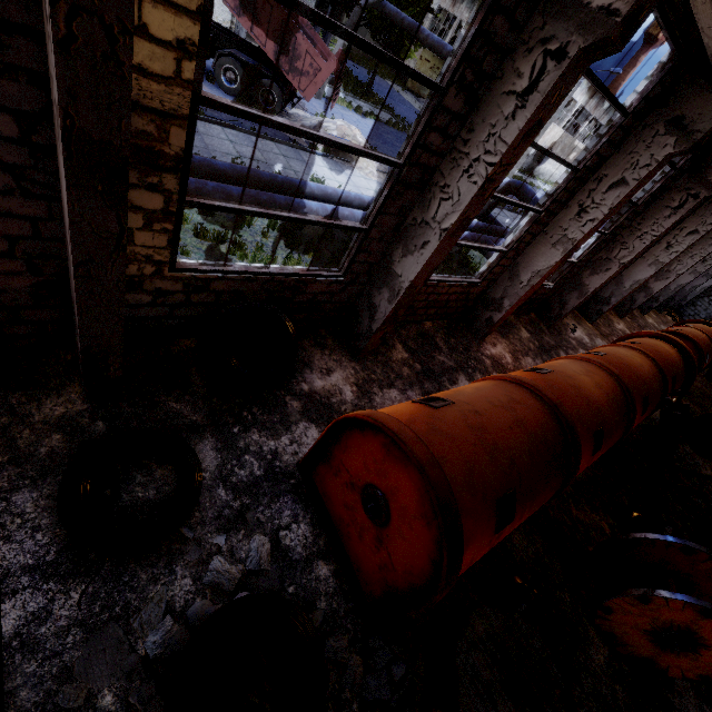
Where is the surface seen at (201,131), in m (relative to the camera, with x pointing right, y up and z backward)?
(-5.02, 7.30, -11.59)

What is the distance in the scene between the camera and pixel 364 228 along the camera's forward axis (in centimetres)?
568

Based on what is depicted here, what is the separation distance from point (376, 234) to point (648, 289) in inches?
728

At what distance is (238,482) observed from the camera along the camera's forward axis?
4852mm

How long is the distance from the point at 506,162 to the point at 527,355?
7599 millimetres

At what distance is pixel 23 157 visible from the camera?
3.04 metres

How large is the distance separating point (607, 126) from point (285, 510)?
898cm

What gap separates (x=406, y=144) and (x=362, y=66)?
145 feet

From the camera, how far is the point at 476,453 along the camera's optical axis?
12.7 feet

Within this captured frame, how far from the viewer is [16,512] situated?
11.9 ft

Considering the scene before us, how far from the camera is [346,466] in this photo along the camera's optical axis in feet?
14.5

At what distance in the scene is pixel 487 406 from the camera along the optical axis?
4.64 meters

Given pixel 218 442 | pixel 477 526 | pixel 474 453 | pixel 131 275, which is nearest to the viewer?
pixel 477 526

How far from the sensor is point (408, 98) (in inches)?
1554

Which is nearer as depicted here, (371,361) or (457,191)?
(457,191)

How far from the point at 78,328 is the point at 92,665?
311cm

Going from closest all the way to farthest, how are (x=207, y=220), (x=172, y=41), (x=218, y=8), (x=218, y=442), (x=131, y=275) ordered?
(x=172, y=41)
(x=131, y=275)
(x=218, y=442)
(x=207, y=220)
(x=218, y=8)

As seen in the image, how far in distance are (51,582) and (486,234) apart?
651 inches

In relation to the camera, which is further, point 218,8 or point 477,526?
point 218,8

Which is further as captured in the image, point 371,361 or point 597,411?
point 371,361

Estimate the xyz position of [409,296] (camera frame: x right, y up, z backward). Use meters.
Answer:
(0.97, 1.07, -6.39)

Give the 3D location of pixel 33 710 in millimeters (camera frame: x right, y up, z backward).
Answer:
(-2597, -2858, -2871)

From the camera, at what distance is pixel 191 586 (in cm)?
385
